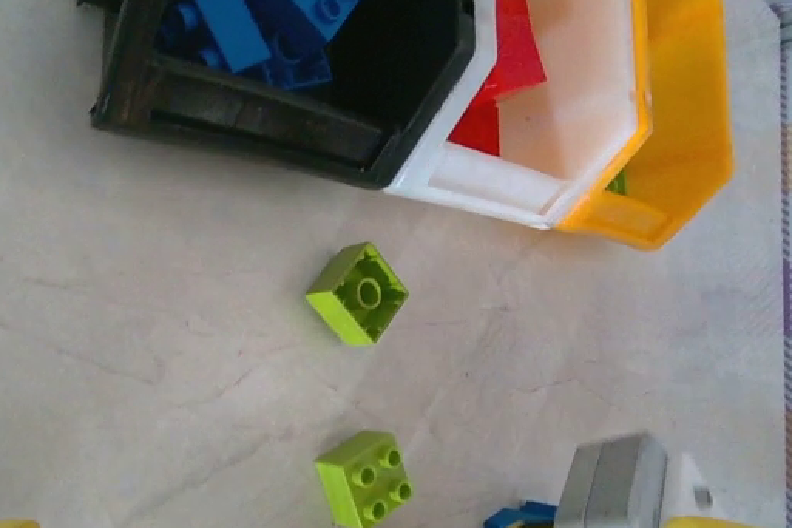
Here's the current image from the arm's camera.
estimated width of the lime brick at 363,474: 3.6 cm
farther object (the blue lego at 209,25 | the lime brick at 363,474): the lime brick
